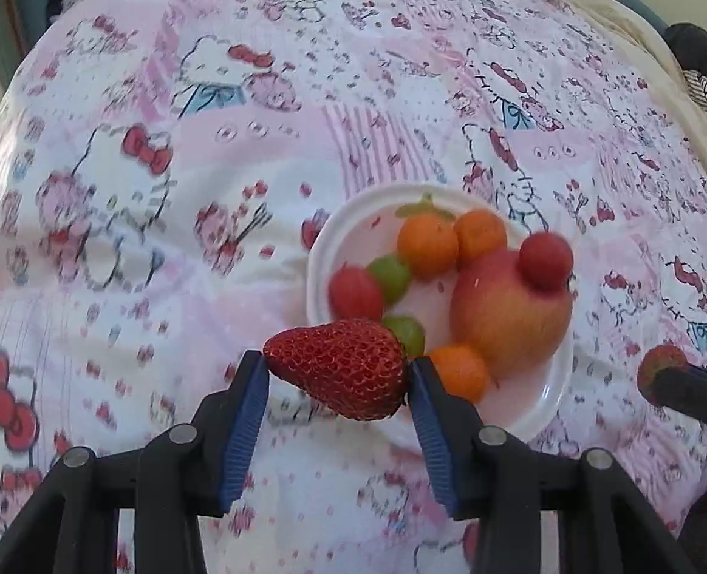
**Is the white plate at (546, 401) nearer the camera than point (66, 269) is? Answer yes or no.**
no

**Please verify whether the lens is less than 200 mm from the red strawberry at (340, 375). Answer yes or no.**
yes

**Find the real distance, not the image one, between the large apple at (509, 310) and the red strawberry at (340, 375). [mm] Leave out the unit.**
123

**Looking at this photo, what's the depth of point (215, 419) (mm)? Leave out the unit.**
84

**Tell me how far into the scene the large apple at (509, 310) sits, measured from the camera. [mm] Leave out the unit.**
195

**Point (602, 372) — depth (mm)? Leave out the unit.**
254

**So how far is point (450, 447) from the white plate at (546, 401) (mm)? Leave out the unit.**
184

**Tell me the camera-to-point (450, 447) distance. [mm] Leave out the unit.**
77

